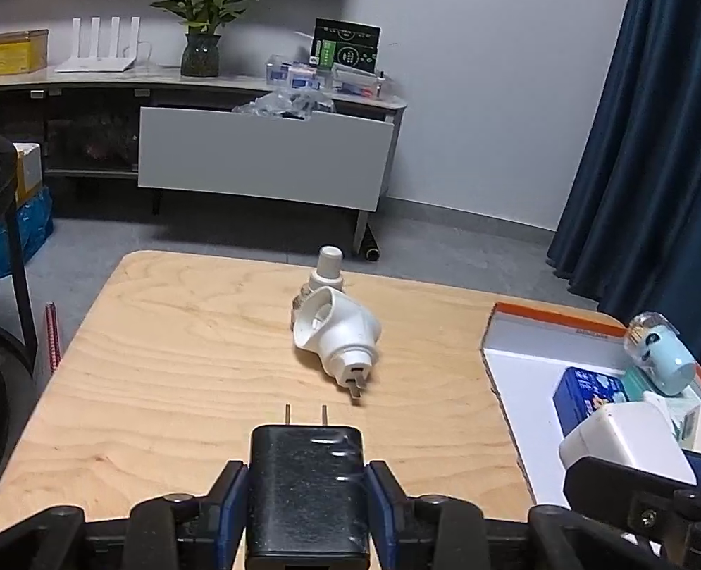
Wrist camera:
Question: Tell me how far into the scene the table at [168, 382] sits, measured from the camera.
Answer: 0.35 metres

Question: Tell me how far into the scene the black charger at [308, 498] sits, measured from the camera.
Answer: 0.13 metres

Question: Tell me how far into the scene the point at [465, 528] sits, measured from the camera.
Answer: 0.09 metres

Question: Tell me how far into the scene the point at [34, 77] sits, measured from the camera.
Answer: 1.18 metres

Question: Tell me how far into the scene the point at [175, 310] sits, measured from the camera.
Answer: 0.44 metres

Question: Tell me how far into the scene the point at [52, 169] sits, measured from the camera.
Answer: 1.25 metres

